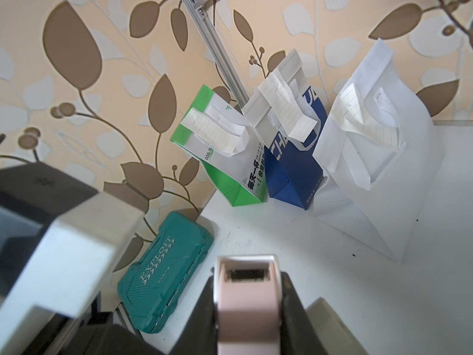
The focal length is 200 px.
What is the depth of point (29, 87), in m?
0.394
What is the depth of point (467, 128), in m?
0.410
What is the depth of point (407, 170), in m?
0.335
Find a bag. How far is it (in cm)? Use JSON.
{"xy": [370, 196], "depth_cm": 28.9}
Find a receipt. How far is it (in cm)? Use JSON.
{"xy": [351, 115], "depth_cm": 29.3}
